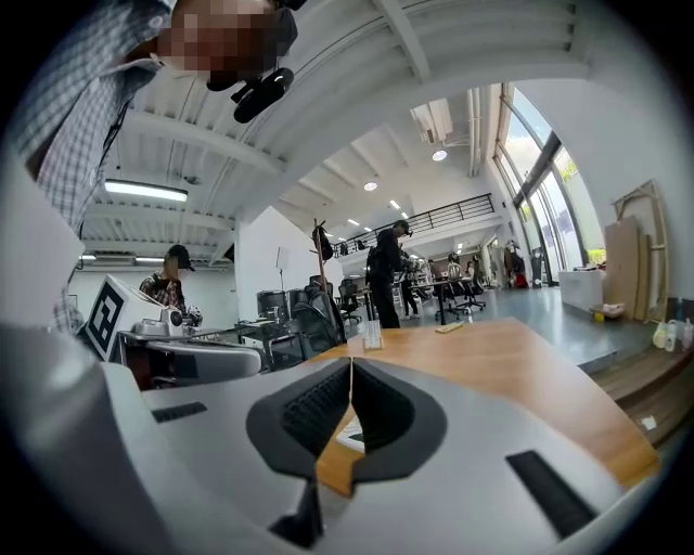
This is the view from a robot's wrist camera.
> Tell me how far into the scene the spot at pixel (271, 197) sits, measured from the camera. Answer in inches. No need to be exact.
89
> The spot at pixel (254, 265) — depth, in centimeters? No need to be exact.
310
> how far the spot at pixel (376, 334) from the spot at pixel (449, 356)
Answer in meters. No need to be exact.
0.37
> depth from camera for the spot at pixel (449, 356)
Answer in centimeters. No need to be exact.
53
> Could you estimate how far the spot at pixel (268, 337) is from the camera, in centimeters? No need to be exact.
149
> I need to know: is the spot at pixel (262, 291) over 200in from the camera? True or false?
false
